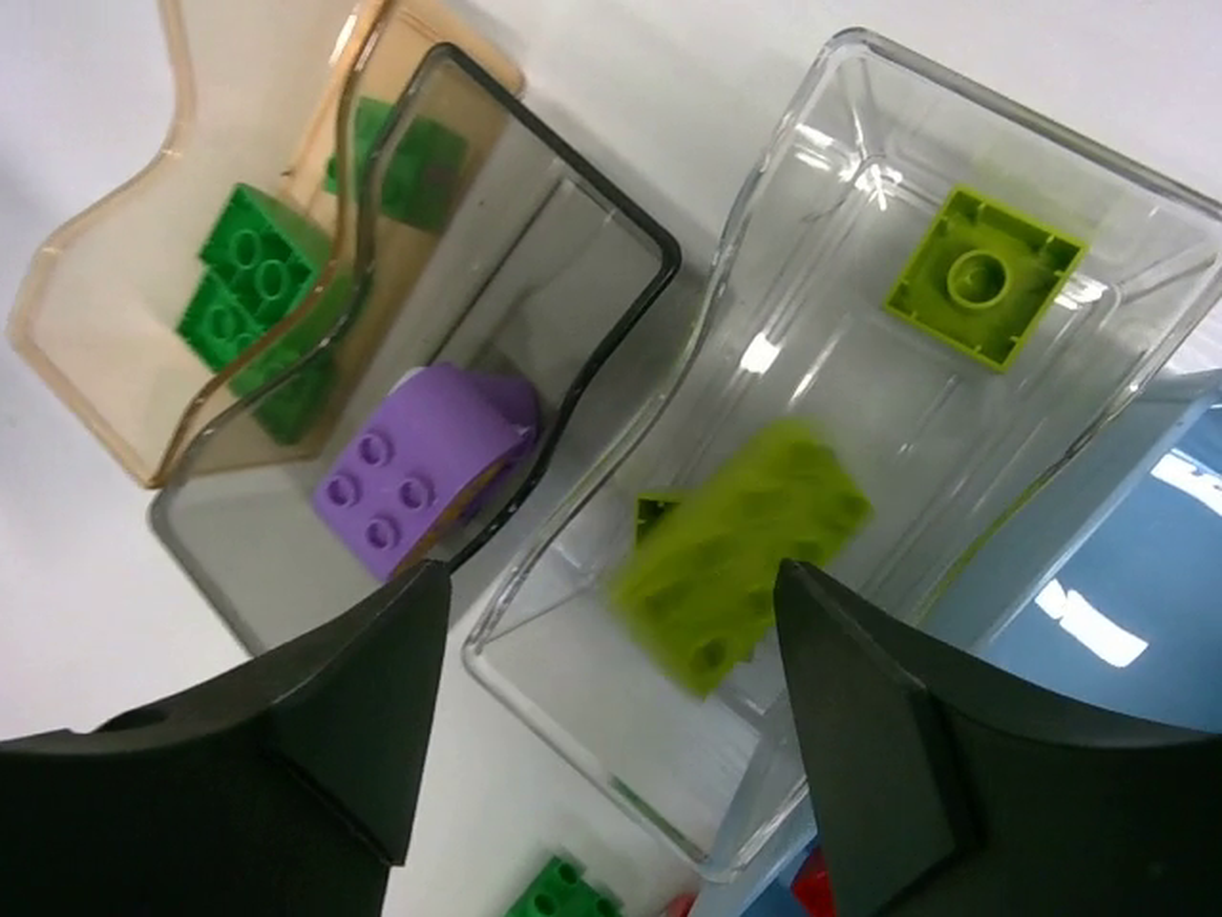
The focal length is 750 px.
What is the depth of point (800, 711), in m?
0.13
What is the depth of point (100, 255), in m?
0.24
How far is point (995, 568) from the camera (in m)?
0.15
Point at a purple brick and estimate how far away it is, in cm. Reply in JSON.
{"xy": [447, 430], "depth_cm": 19.7}
